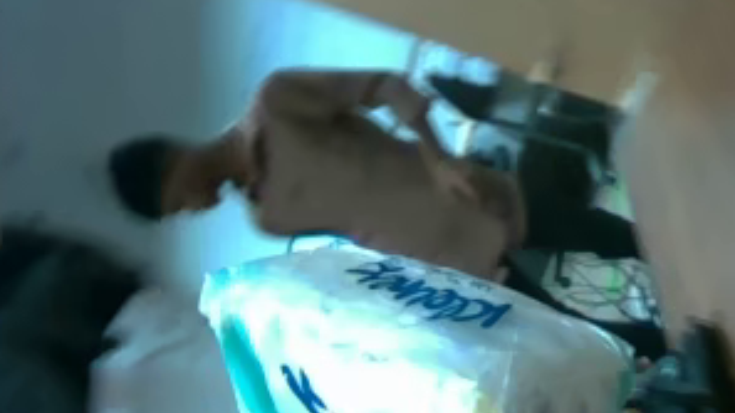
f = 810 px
Q1. how far away is point (674, 260) from the camera in this shot
(in millimetres)
A1. 621 millimeters.

Q2. What's the camera depth reading for point (43, 409)? (in millimetres)
A2. 406 millimeters.

Q3. Which has more distance from the camera: point (127, 6) or point (671, 1)?
A3. Point (127, 6).

Q4. distance camera point (459, 50)
(in millimetres)
A4. 812 millimeters.

Q5. Work out how far point (674, 260) is from point (127, 6). (in millimetres)
A5. 2879 millimeters.

